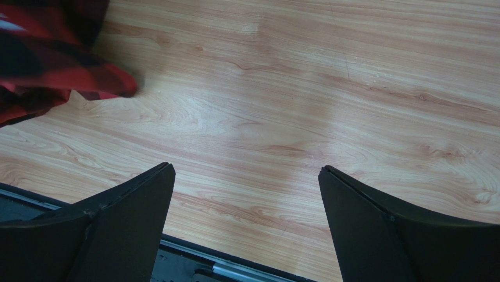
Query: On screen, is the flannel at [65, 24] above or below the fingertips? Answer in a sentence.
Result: In the picture, the flannel at [65, 24] is above the fingertips.
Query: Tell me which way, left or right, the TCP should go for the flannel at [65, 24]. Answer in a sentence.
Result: The flannel at [65, 24] is positioned to the gripper's left.
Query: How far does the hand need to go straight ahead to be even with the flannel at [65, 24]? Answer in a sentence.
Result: Projected onto the approach axis, the distance from the fingertips to the flannel at [65, 24] comes to 21.8 centimeters.
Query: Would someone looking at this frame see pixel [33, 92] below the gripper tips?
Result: No.
